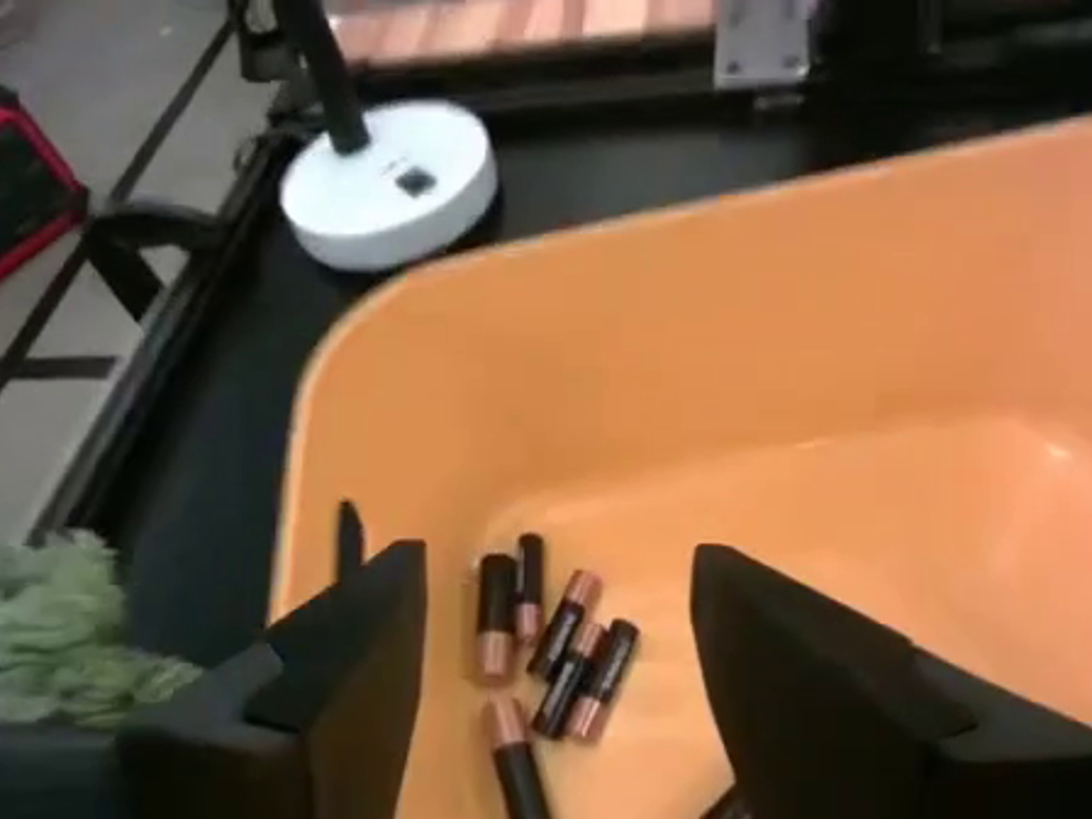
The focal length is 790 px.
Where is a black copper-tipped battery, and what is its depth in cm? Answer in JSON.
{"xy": [578, 595], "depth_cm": 30.7}
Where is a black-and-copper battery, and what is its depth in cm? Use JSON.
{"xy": [574, 669], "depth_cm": 29.2}
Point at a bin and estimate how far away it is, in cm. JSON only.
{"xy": [888, 369], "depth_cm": 30.5}
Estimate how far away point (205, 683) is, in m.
0.066
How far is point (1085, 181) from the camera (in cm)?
24.8
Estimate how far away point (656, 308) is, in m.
0.285
